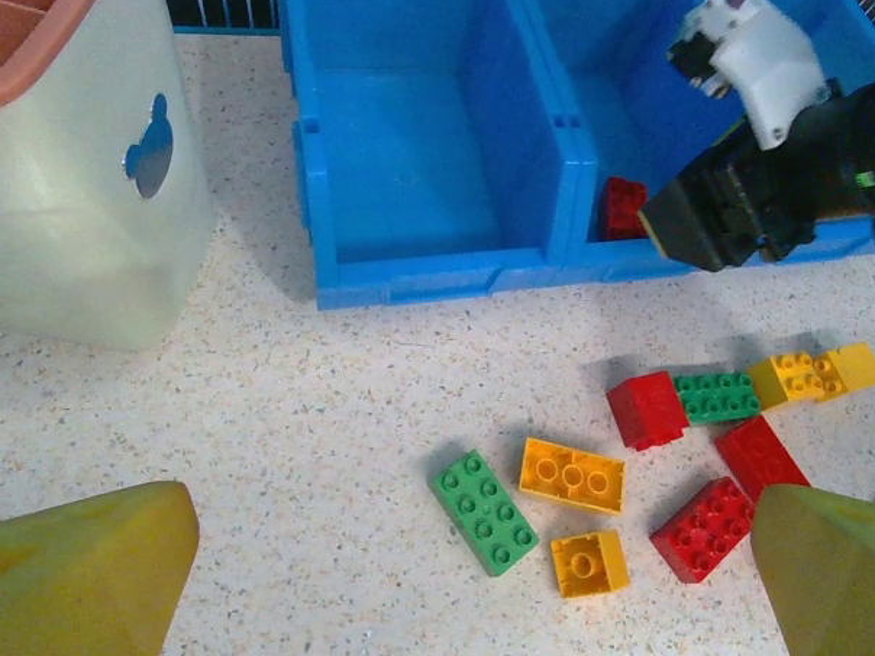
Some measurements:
1. Does the distance from the fingertips to the green brick @ <468, 490>, in a straight line, come to more than 48 cm?
No.
2. What is the camera-frame offset (left/right, up/down, forward/back) of the green brick @ <468, 490> relative to the blue tray @ <474, 94>?
Left by 0.6 cm, then down by 27.3 cm, then back by 12.6 cm.
